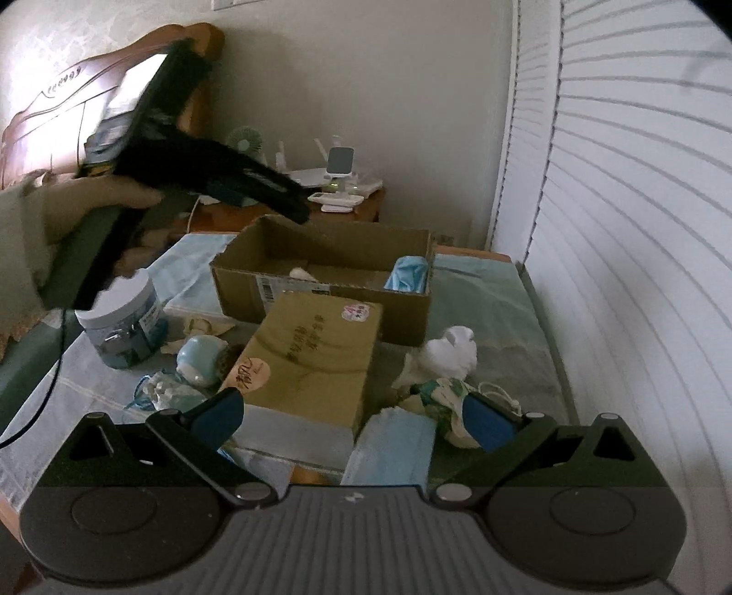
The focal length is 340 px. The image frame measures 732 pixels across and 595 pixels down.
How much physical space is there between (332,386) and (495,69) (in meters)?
0.93

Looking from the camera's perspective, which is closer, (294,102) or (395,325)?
(395,325)

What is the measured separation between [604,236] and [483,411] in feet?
0.84

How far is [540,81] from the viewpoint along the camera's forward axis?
468 mm

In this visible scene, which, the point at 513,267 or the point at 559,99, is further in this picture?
the point at 513,267

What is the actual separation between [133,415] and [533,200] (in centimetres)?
58.6

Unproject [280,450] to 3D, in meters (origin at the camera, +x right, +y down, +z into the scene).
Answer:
(-0.056, 0.097, 0.226)

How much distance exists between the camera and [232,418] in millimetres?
117

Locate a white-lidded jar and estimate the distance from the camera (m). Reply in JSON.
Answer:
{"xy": [121, 321], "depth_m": 0.276}

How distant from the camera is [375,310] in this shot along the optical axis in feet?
0.93

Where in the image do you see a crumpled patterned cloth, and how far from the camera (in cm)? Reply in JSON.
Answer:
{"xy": [444, 394], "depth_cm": 22.6}

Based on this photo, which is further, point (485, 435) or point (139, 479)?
point (485, 435)

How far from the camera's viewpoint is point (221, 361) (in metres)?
0.28

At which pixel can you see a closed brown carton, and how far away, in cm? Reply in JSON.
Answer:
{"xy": [311, 362], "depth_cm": 23.3}

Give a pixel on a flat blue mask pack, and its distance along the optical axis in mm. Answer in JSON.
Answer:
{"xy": [394, 453], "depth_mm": 205}

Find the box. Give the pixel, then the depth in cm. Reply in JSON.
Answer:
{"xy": [320, 293], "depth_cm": 31.2}

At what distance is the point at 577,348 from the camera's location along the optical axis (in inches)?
11.53

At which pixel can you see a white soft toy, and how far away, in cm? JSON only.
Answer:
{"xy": [451, 353], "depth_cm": 26.9}

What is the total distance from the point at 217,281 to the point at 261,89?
83.7 cm

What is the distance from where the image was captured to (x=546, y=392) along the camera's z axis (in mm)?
275

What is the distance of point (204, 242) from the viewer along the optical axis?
0.53m

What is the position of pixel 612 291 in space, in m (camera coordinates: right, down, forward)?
(0.220, -0.021, 0.236)

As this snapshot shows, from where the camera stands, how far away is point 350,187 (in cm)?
83.3
